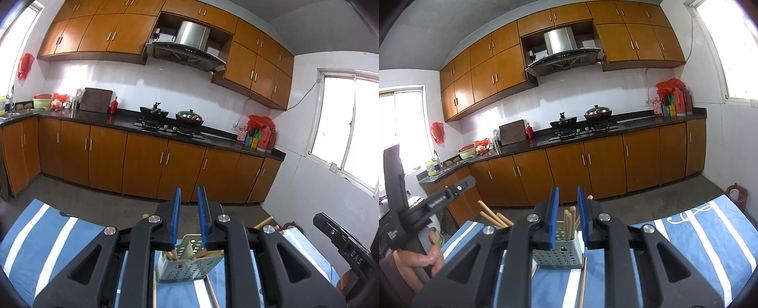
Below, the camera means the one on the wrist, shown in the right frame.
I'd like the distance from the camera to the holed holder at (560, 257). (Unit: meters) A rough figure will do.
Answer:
0.29 m
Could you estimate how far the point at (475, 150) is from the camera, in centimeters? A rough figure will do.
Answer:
198 cm
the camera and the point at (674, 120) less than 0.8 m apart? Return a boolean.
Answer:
False
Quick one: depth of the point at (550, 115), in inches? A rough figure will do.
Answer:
75 in
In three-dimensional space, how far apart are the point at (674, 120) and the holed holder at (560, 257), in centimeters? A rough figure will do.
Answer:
159 cm
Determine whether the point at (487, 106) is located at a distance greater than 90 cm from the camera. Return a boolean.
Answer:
True
